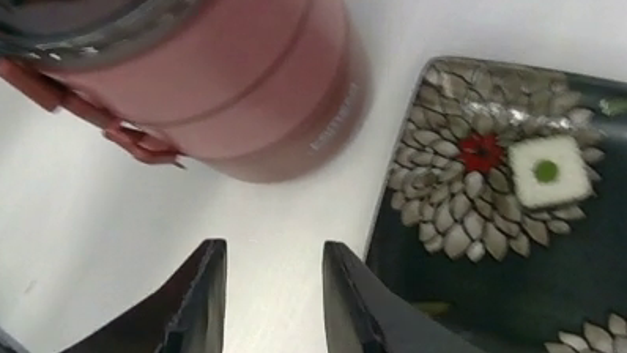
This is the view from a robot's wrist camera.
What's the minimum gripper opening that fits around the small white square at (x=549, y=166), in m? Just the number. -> 0.040
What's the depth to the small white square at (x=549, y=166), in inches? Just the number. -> 14.3
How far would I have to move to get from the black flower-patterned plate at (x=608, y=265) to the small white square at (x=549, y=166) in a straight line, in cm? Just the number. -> 6.8
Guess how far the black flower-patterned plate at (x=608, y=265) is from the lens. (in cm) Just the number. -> 36.1
